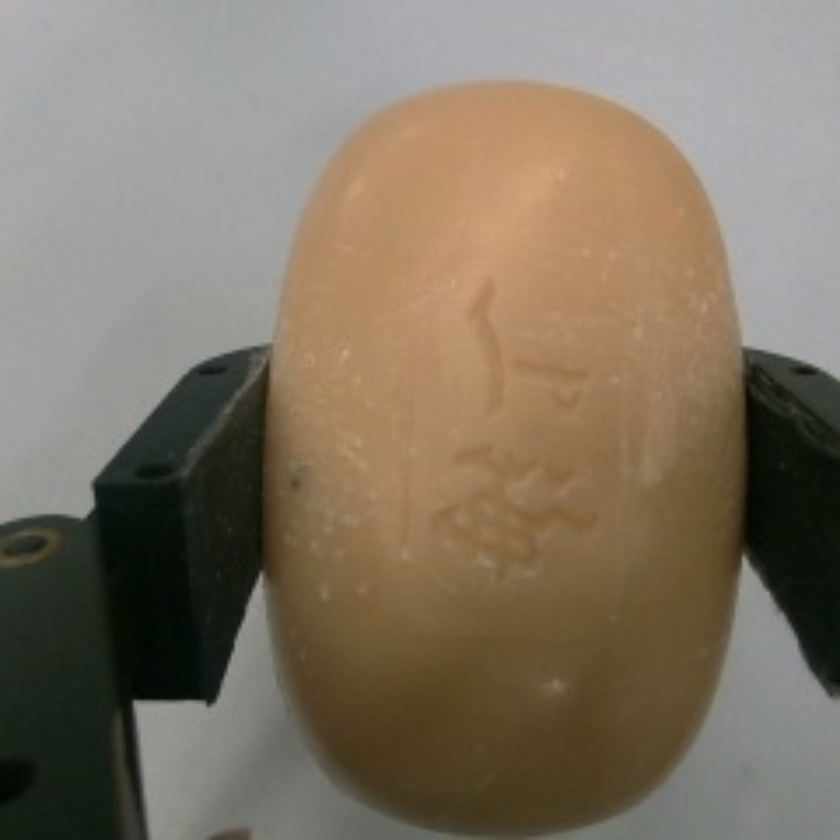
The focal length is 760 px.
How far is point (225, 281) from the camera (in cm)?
15.8
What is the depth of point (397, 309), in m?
0.078
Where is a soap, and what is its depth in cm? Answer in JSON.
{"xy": [505, 498], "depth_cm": 7.5}
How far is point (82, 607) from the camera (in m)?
0.062
